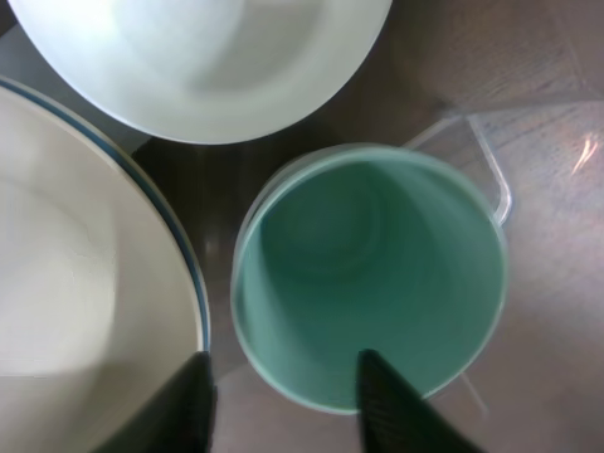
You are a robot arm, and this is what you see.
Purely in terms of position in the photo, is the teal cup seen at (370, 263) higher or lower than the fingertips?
higher

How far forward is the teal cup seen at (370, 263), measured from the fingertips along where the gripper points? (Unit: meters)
0.112

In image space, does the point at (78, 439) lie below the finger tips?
yes

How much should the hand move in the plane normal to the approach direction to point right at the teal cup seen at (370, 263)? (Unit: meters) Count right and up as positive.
(+0.042, -0.038)

